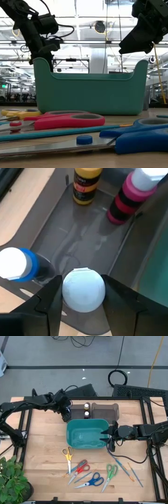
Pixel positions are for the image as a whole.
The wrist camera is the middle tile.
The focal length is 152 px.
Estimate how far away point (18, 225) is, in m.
0.24
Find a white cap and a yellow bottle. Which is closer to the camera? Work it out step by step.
White cap: pixel (16, 264), depth ≈ 12.3 cm
Yellow bottle: pixel (86, 184), depth ≈ 18.8 cm
Depths: 12.3 < 18.8
Answer: white cap
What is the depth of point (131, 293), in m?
0.07
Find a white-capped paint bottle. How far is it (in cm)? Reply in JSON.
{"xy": [83, 290], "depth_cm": 8.9}
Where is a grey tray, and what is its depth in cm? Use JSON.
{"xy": [65, 238], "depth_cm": 23.1}
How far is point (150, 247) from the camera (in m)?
0.23
